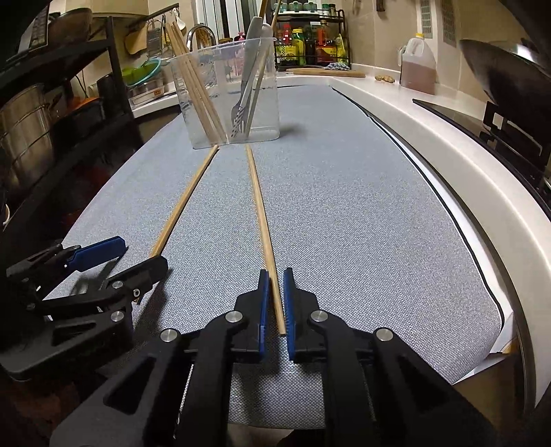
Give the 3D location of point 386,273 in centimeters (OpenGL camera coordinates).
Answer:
(7.4, -3.2, -12.5)

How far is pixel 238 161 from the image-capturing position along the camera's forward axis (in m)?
0.253

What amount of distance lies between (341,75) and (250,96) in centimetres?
61.4

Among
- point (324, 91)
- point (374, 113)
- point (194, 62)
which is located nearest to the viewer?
point (194, 62)

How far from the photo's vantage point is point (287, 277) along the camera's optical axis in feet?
0.363

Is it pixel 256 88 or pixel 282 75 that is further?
pixel 282 75

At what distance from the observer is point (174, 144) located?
1.108ft

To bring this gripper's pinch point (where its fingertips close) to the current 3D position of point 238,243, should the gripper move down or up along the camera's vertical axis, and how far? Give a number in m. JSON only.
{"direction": "up", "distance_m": 0.023}

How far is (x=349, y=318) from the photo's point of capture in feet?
0.352

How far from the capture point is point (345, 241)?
14.9cm

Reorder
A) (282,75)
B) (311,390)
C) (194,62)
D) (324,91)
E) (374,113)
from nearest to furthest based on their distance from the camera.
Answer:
(311,390) → (194,62) → (374,113) → (324,91) → (282,75)

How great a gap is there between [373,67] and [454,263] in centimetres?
89.6

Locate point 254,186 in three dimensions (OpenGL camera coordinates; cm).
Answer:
(-2.0, 3.9, -20.8)

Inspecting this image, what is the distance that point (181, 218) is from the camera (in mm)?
184

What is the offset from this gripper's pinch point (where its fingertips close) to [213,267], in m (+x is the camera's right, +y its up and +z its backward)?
(-0.044, 0.007, -0.013)

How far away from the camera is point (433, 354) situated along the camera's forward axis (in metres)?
0.079

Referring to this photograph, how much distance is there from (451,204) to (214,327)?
0.228 metres

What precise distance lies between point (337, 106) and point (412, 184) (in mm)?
310

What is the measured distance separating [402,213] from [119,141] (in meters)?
1.048

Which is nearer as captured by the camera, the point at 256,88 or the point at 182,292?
the point at 182,292

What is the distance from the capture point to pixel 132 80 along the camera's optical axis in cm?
77.9

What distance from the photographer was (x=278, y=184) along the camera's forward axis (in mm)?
206

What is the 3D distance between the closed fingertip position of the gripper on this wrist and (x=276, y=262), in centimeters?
1.7

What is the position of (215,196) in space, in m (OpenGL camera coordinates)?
(-0.059, 0.028, -0.203)

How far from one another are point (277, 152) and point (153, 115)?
2.497 ft

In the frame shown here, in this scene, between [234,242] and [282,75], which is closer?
[234,242]

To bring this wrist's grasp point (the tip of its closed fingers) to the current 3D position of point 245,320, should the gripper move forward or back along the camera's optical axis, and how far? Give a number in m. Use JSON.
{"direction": "back", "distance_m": 0.053}
